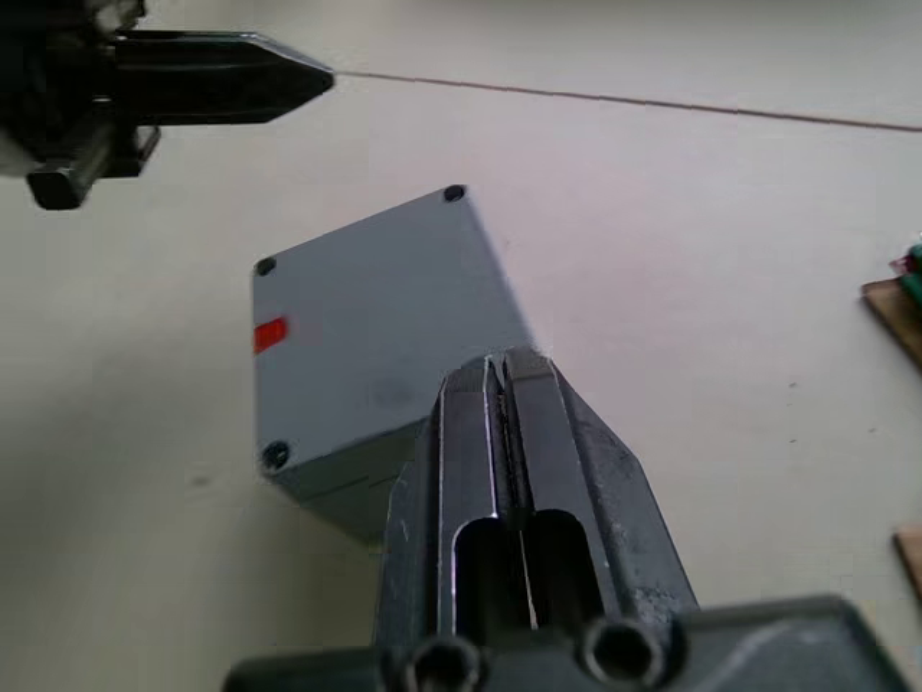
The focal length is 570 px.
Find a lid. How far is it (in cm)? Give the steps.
Pixel: (382, 325)
Edge pixels: (255, 374), (503, 276)
Span in the image = √((503 - 255)² + (374 - 276)²) = 267 px
True span ≈ 6.5 cm
Distance = focal length × true span / span in the image = 570 × 6.5 / 267 = 13.9 cm
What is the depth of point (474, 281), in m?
0.135
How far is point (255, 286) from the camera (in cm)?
15.6
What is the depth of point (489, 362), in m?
0.105
